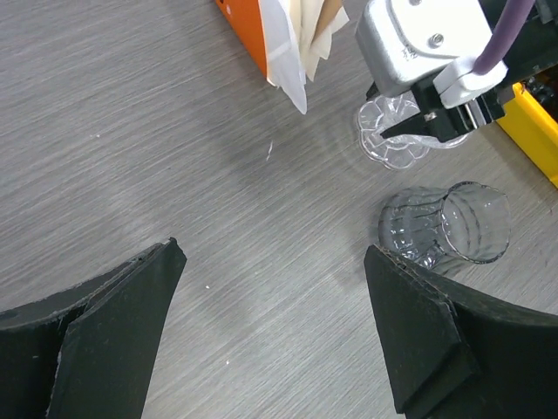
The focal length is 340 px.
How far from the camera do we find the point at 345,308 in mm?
359

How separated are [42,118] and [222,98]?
0.590ft

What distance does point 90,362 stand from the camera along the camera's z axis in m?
0.081

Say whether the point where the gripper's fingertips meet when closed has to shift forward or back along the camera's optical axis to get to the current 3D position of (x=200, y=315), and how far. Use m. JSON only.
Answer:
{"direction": "forward", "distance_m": 0.176}

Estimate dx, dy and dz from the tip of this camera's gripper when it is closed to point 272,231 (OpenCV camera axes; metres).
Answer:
(-0.004, 0.003, 0.210)

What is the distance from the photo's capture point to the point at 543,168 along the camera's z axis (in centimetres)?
45.2

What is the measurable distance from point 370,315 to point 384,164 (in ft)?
0.575

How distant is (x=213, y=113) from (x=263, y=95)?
0.208 feet

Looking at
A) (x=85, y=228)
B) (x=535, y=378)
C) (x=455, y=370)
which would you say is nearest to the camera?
(x=535, y=378)

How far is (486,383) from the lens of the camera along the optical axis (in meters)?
0.068

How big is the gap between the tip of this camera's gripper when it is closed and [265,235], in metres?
0.208

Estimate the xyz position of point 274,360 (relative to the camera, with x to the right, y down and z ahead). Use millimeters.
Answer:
(-5, 145, 332)

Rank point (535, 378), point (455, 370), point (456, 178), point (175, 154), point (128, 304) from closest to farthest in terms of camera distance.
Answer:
point (535, 378) < point (455, 370) < point (128, 304) < point (175, 154) < point (456, 178)

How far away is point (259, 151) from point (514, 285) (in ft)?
1.144

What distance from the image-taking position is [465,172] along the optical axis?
0.434m

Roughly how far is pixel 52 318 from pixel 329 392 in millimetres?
323

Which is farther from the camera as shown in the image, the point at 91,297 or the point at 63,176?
the point at 63,176

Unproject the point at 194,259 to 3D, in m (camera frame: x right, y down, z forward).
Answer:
(-0.083, 0.047, 0.336)

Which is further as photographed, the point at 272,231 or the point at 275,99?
the point at 275,99

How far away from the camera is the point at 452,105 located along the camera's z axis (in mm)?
187

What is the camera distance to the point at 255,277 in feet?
1.134

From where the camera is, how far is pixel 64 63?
34.9 centimetres

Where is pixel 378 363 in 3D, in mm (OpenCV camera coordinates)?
(103, 158, 354)

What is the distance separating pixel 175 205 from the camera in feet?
1.125

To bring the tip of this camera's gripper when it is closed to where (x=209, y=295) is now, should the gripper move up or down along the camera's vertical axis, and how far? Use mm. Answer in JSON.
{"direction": "down", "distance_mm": 63}

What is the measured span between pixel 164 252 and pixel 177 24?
348 mm

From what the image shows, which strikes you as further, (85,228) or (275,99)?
(275,99)
